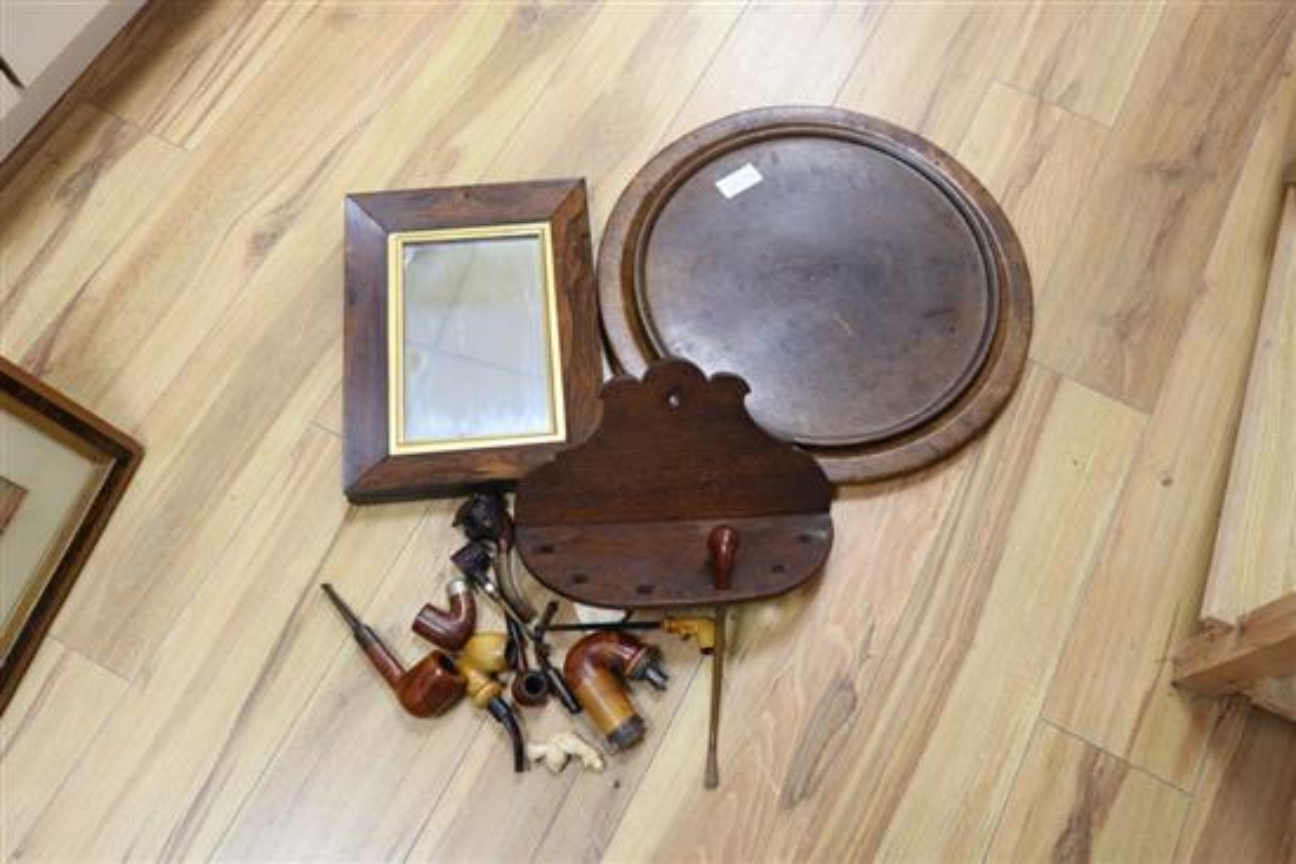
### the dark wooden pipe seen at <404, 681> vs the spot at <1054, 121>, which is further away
spot at <1054, 121>

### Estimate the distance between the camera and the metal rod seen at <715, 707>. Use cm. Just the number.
141

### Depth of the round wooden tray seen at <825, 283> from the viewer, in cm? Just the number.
156

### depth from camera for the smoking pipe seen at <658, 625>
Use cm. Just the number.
144

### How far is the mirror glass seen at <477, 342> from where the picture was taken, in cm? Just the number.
153

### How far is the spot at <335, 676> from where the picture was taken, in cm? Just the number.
145

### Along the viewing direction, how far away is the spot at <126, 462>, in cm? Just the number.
151

